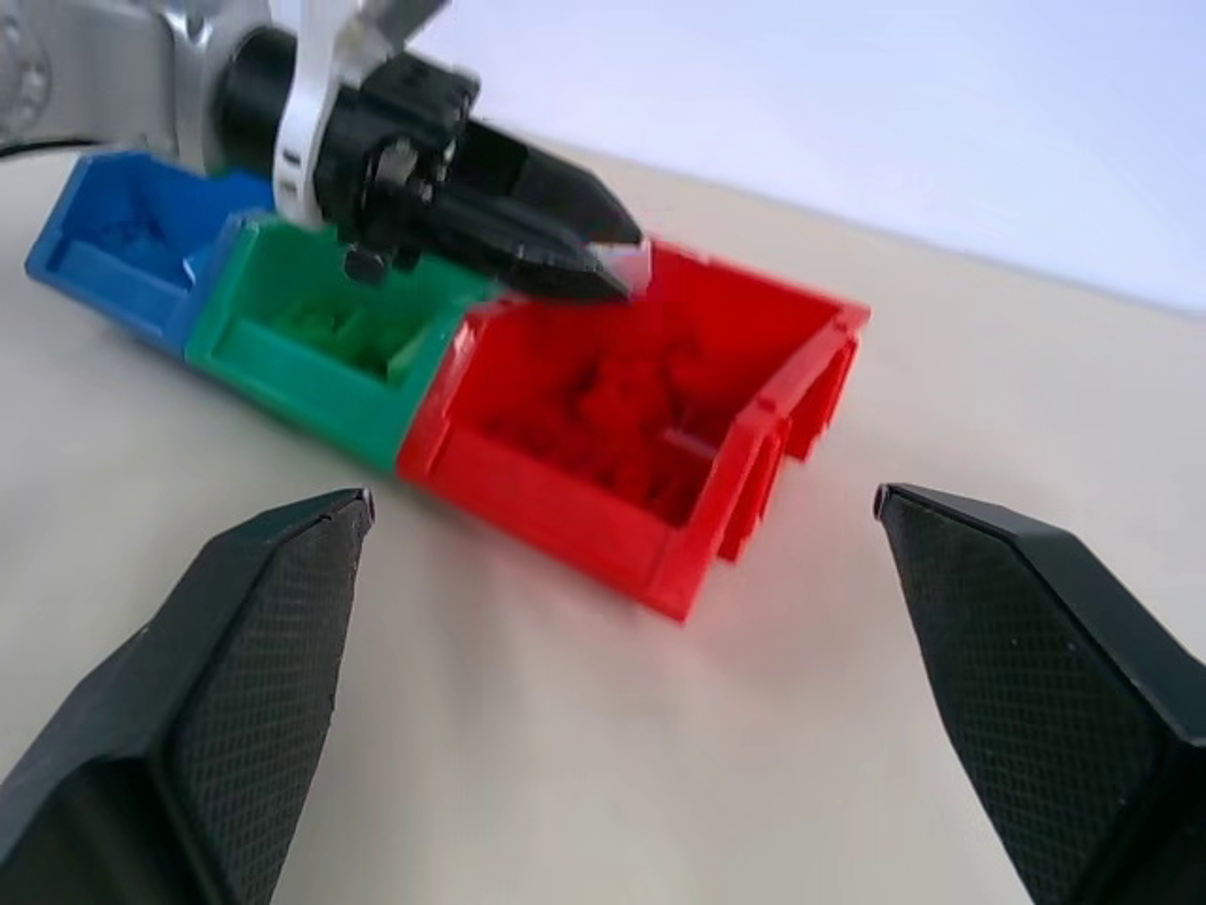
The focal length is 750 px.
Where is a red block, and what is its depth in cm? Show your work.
Position in the image: (622, 438)
Endpoints: (476, 311), (779, 468)
Apparent span = √((779 - 476)² + (468 - 311)²) = 341 px
Real span ≈ 12.2 cm
Depth = focal length × real span / apparent span = 750 × 12.2 / 341 = 26.8 cm
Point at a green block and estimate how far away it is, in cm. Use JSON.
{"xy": [283, 300], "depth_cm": 33.7}
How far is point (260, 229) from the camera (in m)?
0.315
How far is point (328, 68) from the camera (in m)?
0.219
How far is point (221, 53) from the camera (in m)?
0.236
